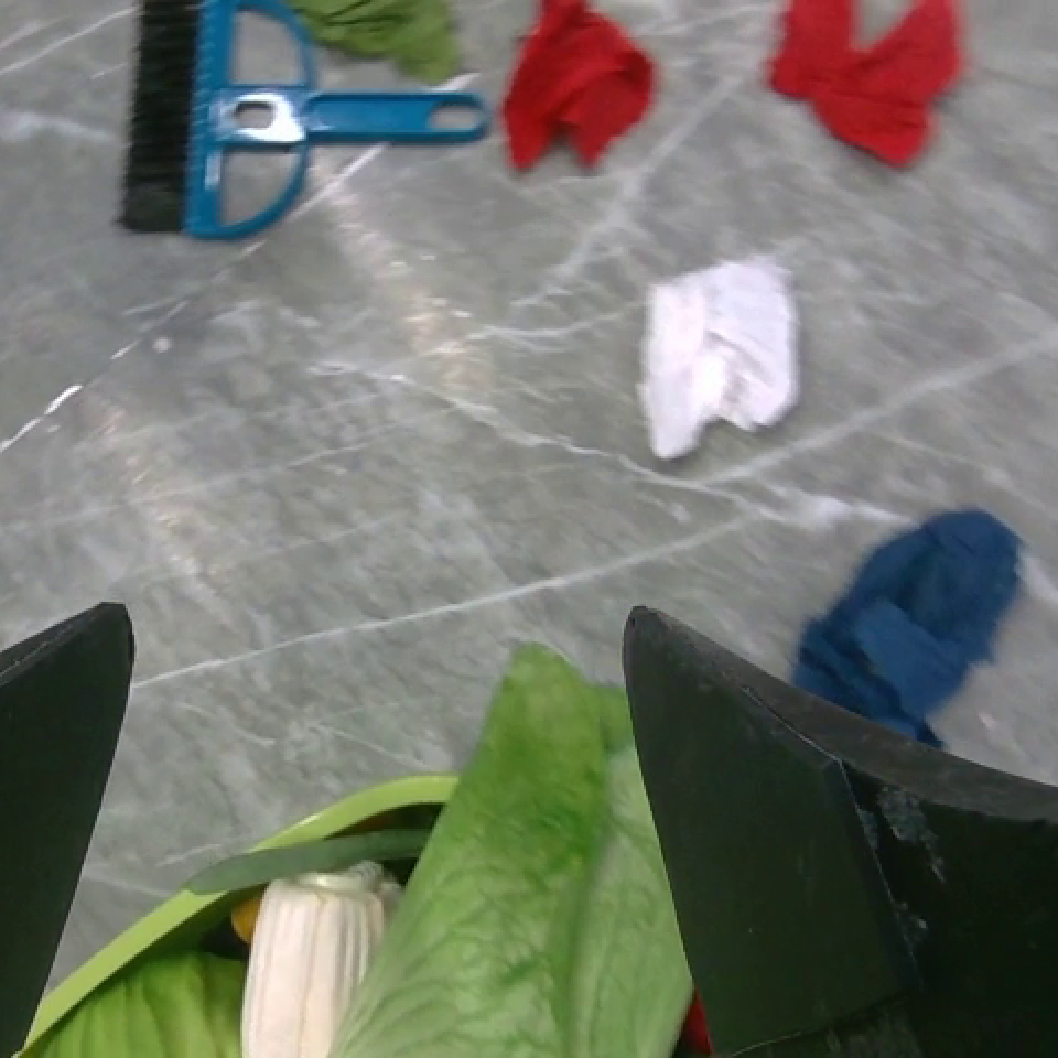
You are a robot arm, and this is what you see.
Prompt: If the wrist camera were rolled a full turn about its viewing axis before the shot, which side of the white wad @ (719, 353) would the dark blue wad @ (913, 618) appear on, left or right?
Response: right

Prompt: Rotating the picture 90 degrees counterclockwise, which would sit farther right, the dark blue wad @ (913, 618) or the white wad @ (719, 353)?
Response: the dark blue wad

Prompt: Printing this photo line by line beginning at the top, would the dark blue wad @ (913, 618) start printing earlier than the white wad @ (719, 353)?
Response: no

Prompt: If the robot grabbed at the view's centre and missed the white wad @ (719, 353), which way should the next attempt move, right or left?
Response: right

